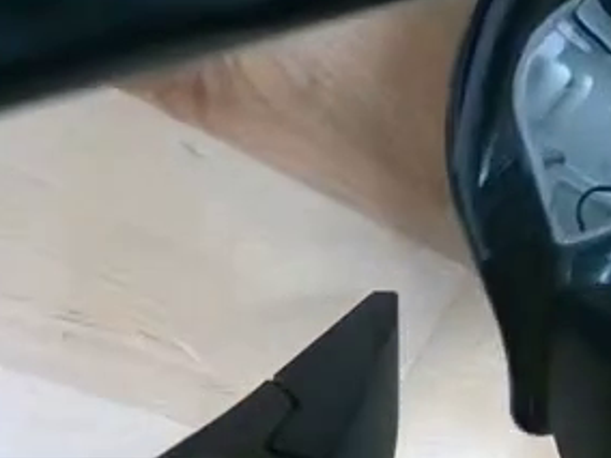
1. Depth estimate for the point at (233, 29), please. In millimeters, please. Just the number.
96
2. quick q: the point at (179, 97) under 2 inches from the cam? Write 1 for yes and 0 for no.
0
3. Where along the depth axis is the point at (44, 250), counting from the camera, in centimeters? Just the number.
10.6
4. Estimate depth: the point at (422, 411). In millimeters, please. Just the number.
129
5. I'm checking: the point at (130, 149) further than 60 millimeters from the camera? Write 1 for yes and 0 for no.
1
